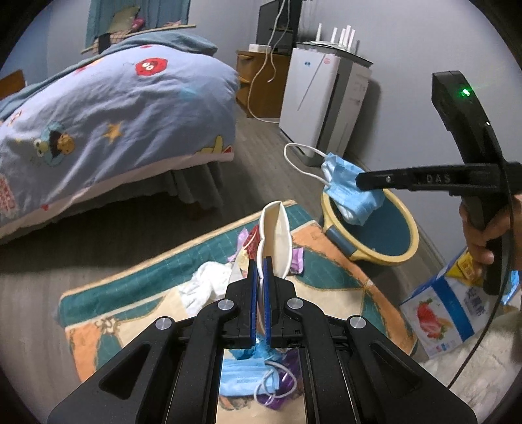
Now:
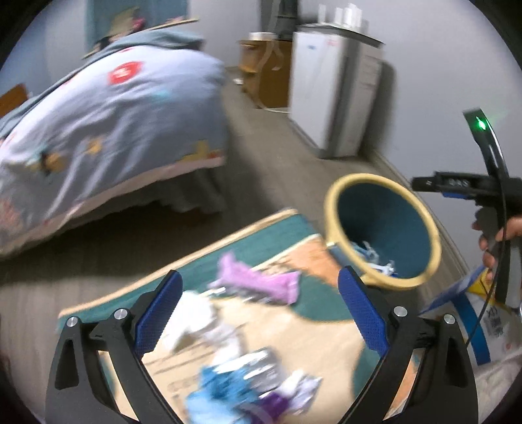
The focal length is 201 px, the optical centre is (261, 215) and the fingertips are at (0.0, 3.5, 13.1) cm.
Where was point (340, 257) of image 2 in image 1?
[336, 237]
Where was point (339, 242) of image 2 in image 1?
[333, 225]
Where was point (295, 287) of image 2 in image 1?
[302, 259]
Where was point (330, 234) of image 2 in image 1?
[326, 219]
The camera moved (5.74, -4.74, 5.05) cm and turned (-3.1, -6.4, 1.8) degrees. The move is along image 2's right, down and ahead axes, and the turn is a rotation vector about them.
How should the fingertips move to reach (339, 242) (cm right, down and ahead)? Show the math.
Match in image 1: (333, 225)
Lens distortion: too large to triangulate
Estimated depth ~ 28.6 cm
Right of the camera ~ 11.8 cm
Down from the camera ~ 4.1 cm
Offset = (right, down, depth) - fingertips = (11.8, 4.1, 28.6) - (0.0, 3.5, 13.1) = (11.8, 0.6, 15.5) cm
Between the fingers? no
